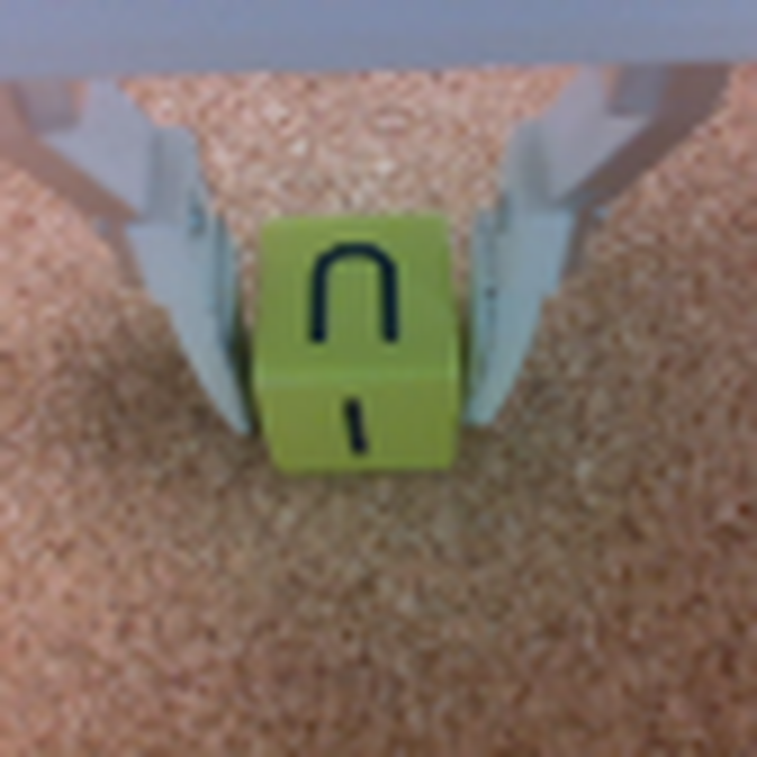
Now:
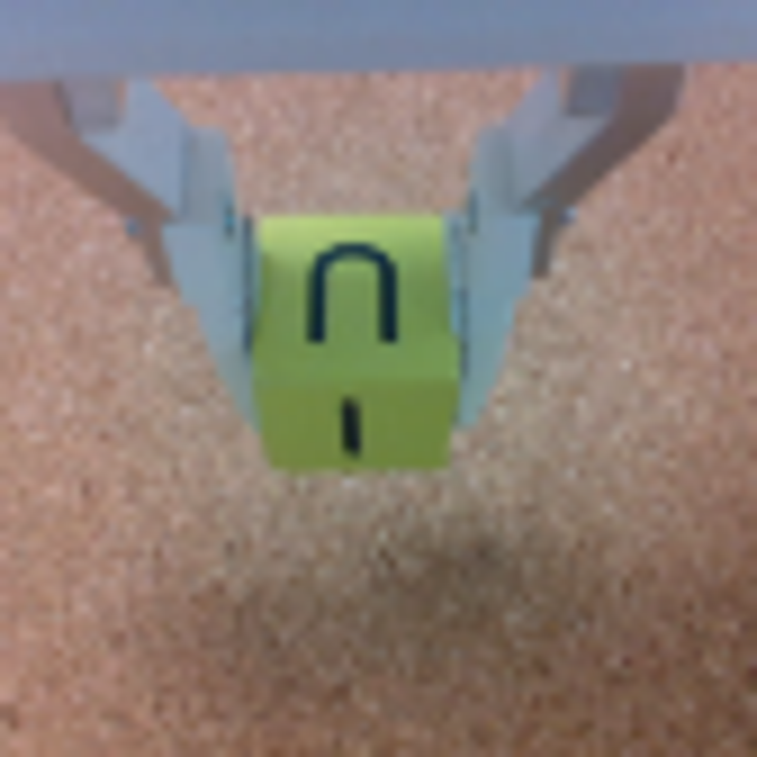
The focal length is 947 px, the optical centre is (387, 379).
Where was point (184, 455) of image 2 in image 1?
[131, 304]
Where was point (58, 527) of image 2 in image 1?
out of view
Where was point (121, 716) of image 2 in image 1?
[78, 647]
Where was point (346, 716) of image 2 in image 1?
[375, 619]
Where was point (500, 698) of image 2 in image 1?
[576, 576]
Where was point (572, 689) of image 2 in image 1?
[671, 555]
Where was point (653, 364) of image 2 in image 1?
[737, 124]
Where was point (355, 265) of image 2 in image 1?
moved
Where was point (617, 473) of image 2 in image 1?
[703, 269]
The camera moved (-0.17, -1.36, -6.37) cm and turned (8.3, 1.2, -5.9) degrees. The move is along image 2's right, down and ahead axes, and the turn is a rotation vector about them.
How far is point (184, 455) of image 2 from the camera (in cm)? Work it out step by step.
Match in image 1: (131, 304)
Lens distortion: small
With the camera's turn undone = (131, 304) rotated by (-8.3, -1.2, 5.9) degrees = (112, 414)
Parallax in x = 112 - 184 = -72 px
Pixels from centre = 112 - 387 = -275 px
Depth = (focal length · move right - pixels from centre · move ahead) / parallax = (947 · (-0.17) - (-275) · (-6.37)) / (-72) = (-160.99 - 1751.75) / (-72) = -1912.74 / (-72) = 26.6 cm
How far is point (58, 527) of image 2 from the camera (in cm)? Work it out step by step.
Match in image 1: out of view, so can't triangulate
Estimated depth ≈ 25.0 cm
